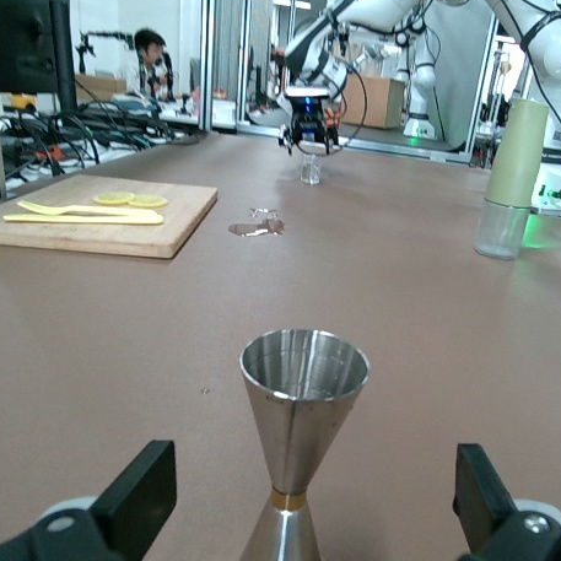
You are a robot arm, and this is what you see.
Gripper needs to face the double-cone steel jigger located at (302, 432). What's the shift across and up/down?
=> Left: 0.2 in, up: 0.3 in
